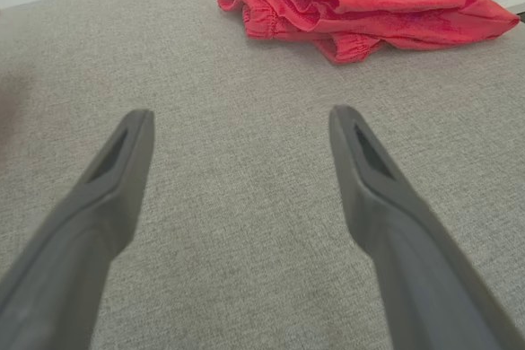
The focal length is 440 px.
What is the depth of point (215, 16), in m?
0.363
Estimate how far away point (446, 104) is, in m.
0.258
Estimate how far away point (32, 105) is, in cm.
28.2
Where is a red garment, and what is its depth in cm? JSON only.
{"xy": [338, 0], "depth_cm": 26.0}
